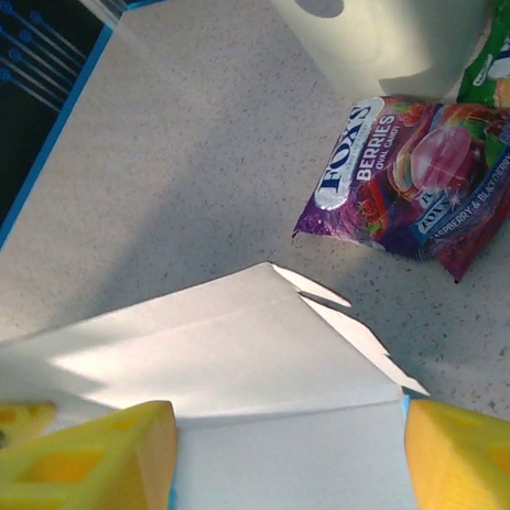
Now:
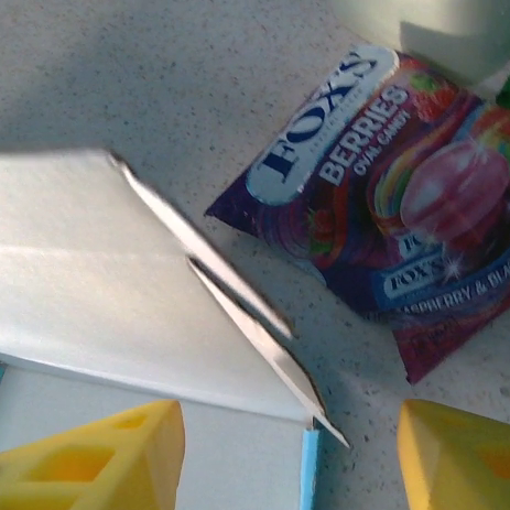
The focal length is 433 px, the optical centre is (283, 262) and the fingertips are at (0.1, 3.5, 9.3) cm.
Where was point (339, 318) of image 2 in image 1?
[402, 268]
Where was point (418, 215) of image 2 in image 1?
[423, 179]
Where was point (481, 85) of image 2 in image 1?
[446, 97]
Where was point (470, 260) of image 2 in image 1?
[463, 190]
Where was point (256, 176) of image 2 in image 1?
[319, 196]
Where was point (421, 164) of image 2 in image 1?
[414, 149]
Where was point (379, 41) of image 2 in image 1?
[369, 95]
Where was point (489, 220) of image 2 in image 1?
[466, 165]
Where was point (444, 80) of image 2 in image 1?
[415, 102]
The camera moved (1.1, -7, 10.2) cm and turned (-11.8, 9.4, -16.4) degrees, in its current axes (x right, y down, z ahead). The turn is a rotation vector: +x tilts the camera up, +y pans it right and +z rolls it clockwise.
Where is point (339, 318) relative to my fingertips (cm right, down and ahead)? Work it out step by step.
Match in image 1: (402, 268)
Lens distortion: small
With the camera's turn undone = (402, 268) rotated by (11.8, -9.4, 16.4) degrees = (336, 203)
Parallax in y = 203 − 318 = -115 px
Pixels from centre = 203 − 262 = -59 px
Depth = (focal length × move down − pixels from centre × move ahead) / parallax = (433 × (-7) − (-59) × 10.2) / (-115) = (-3031 − (-601.8)) / (-115) = -2429.2 / (-115) = 21.1 cm
Right of the camera = (x − centre x) × depth / focal length = (339 − 283) × 21.1 / 433 = 2.7 cm
Down from the camera = (y − centre y) × depth / focal length = (318 − 262) × 21.1 / 433 = 2.7 cm
Offset = (right, down, depth) − fingertips = (2.7, 2.7, 21.1) − (0.1, 3.5, 9.3) = (2.6, -0.8, 11.8) cm
Between the fingers? no
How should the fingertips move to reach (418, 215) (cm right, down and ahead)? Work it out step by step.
Match in image 1: (423, 179)
Lens distortion: small
With the camera's turn undone = (423, 179) rotated by (11.8, -9.4, 16.4) degrees = (384, 123)
Parallax in y = 123 − 215 = -92 px
Pixels from centre = 123 − 262 = -139 px
Depth = (focal length × move down − pixels from centre × move ahead) / parallax = (433 × (-7) − (-139) × 10.2) / (-92) = (-3031 − (-1417.8)) / (-92) = -1613.2 / (-92) = 17.5 cm
Right of the camera = (x − centre x) × depth / focal length = (418 − 283) × 17.5 / 433 = 5.5 cm
Down from the camera = (y − centre y) × depth / focal length = (215 − 262) × 17.5 / 433 = -1.9 cm
Offset = (right, down, depth) − fingertips = (5.5, -1.9, 17.5) − (0.1, 3.5, 9.3) = (5.4, -5.4, 8.2) cm
Between the fingers? no
